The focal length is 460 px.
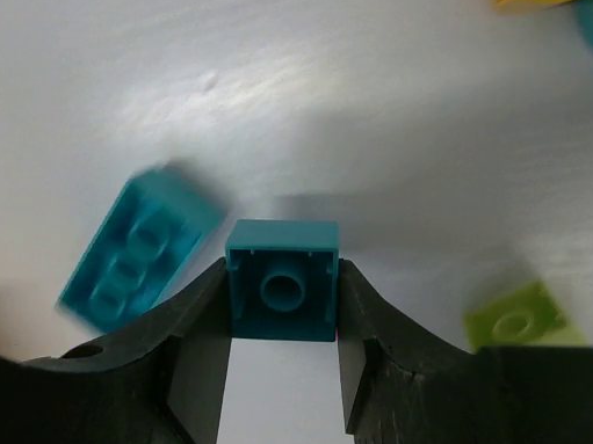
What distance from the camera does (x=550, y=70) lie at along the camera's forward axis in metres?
0.132

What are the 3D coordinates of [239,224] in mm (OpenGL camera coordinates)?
(-18, -1, -144)

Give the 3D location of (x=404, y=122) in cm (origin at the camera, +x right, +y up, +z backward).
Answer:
(3.5, 3.2, -14.5)

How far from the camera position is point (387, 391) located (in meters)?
0.055

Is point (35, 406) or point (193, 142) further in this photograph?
point (193, 142)

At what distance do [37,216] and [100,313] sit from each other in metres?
0.051

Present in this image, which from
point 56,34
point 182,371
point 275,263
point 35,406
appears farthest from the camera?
point 56,34

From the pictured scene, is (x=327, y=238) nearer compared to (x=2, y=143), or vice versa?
(x=327, y=238)

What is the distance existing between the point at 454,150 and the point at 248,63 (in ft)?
0.237

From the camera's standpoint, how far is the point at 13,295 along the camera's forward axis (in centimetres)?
19.9

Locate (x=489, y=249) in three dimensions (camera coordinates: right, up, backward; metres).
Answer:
(0.066, -0.009, -0.154)

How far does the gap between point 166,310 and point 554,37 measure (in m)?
0.130

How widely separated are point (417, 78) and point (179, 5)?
0.080 metres

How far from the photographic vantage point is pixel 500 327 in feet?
0.488

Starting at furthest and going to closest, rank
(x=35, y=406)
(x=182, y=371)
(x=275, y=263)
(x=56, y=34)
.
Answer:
(x=56, y=34)
(x=275, y=263)
(x=182, y=371)
(x=35, y=406)

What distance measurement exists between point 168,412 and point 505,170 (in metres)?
0.121

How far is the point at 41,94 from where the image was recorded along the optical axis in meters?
0.165

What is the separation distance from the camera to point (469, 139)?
0.143 meters

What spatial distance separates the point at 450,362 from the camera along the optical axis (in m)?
0.068

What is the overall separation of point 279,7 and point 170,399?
117mm

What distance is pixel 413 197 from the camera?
0.501 feet

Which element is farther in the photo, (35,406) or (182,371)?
(182,371)

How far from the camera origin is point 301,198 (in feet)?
0.525
